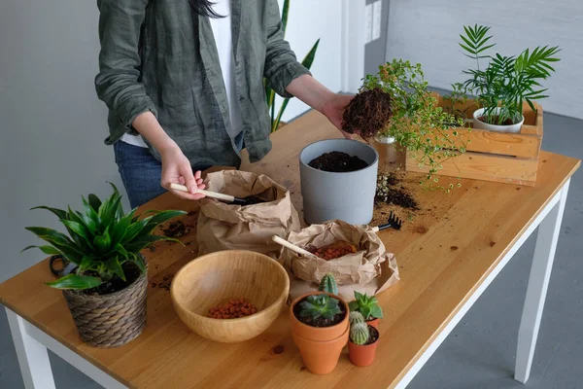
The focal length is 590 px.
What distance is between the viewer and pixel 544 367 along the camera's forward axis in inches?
76.8

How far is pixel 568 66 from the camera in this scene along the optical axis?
3561 millimetres

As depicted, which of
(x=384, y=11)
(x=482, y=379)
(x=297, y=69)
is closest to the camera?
(x=297, y=69)

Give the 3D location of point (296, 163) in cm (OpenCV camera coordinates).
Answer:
(1, -8, 156)

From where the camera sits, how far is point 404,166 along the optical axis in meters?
1.53

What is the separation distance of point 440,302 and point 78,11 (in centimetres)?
162

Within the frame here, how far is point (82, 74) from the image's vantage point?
213 cm

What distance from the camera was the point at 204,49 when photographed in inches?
53.5

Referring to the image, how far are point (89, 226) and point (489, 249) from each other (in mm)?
791

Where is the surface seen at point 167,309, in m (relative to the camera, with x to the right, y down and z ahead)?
(-0.23, 0.21, 1.08)

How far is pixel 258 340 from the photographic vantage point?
101 cm

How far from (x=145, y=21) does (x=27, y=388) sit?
84 cm

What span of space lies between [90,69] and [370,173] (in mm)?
1349

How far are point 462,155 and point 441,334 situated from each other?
0.56 metres

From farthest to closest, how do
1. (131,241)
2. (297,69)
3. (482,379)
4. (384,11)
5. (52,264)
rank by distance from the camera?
(384,11) > (482,379) > (297,69) > (52,264) > (131,241)

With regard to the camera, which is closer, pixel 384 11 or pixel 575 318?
pixel 575 318

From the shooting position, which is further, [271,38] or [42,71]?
[42,71]

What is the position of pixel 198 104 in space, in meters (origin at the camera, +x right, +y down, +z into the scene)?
(-0.23, -0.22, 1.44)

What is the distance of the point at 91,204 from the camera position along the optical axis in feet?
3.37

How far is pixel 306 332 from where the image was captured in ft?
2.92

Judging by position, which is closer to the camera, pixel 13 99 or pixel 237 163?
pixel 237 163

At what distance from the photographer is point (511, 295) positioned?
2236 millimetres

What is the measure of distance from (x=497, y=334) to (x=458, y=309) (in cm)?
111
